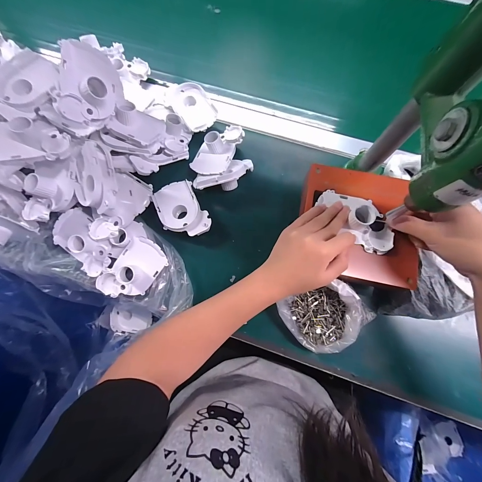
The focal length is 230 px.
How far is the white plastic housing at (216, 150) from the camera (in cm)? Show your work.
Opposite edges: (230, 125), (203, 174)
Physical size: about 9.5 cm
Size in the image = sqrt((230 - 203)^2 + (174 - 125)^2) = 56 px
Depth = focal length * physical size / size in the image = 230 * 9.5 / 56 = 39.0 cm
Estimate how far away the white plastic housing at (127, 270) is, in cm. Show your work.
Opposite edges: (153, 242), (105, 294)
Physical size: about 10.8 cm
Size in the image = sqrt((153 - 105)^2 + (294 - 242)^2) = 71 px
Depth = focal length * physical size / size in the image = 230 * 10.8 / 71 = 35.0 cm
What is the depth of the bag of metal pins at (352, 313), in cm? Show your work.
Opposite edges: (290, 296), (341, 351)
Physical size: about 10.6 cm
Size in the image = sqrt((341 - 290)^2 + (351 - 296)^2) = 75 px
Depth = focal length * physical size / size in the image = 230 * 10.6 / 75 = 32.5 cm
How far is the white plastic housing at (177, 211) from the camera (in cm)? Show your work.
Opposite edges: (168, 184), (193, 236)
Physical size: about 9.3 cm
Size in the image = sqrt((193 - 168)^2 + (236 - 184)^2) = 58 px
Depth = focal length * physical size / size in the image = 230 * 9.3 / 58 = 36.9 cm
